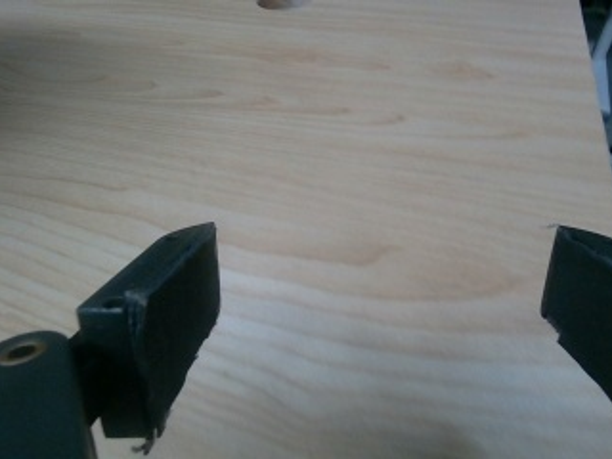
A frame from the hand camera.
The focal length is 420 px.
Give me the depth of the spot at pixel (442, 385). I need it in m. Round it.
0.14
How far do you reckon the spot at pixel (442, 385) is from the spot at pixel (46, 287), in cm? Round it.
16
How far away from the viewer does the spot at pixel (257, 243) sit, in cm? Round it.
19
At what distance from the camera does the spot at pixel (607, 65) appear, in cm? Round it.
155
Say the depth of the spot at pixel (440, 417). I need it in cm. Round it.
13
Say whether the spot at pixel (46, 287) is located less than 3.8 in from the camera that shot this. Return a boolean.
false
